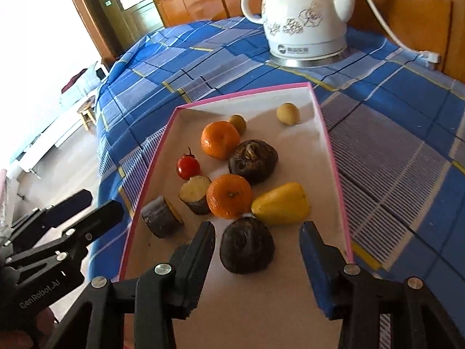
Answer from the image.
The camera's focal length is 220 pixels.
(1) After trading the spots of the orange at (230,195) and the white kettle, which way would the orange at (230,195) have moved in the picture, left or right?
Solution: right
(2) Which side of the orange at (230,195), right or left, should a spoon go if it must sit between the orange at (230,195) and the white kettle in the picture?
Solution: right
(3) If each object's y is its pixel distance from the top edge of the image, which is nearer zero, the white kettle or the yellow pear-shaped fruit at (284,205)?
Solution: the white kettle
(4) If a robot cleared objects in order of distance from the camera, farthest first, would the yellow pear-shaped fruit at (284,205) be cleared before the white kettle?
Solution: no
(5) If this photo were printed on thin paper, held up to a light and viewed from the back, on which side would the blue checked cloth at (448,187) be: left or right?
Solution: left
